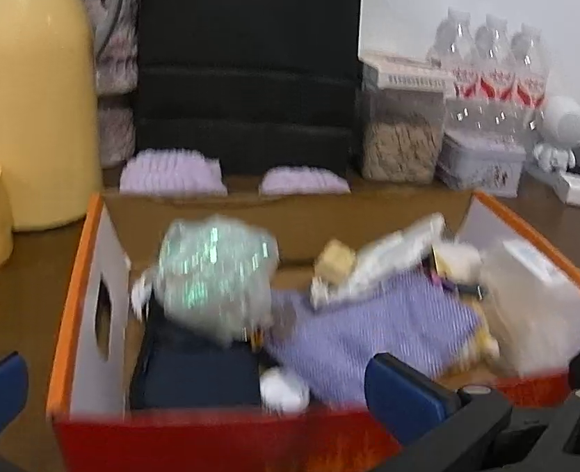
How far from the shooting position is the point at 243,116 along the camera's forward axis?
0.598 m

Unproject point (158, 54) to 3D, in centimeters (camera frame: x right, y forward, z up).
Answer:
(-14.7, 56.0, 21.1)

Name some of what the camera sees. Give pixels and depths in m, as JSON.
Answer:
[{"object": "black paper bag", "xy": [250, 39], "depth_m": 0.561}, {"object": "open orange-rimmed cardboard box", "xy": [78, 289], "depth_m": 0.255}, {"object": "tin", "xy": [479, 168], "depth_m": 0.630}, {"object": "seed jar", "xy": [399, 136], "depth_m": 0.618}, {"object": "purple cloth", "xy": [378, 338], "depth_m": 0.276}, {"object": "yellow thermos", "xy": [23, 95], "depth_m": 0.399}]

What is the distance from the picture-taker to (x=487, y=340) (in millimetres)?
316

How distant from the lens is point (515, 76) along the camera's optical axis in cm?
67.5

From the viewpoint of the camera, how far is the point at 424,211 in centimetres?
43.2

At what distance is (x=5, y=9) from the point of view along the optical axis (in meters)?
0.367

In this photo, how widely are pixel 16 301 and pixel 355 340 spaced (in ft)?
0.836

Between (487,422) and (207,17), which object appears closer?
(487,422)

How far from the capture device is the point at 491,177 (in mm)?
637

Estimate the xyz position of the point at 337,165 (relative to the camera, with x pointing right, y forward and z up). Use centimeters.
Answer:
(5.9, 62.7, 8.5)

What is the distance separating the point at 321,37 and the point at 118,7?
0.785 feet

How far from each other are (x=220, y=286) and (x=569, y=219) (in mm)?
538

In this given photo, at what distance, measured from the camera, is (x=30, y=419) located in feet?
0.842

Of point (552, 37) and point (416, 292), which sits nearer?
point (416, 292)

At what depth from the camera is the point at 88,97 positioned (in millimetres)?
458

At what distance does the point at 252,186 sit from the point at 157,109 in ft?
0.480
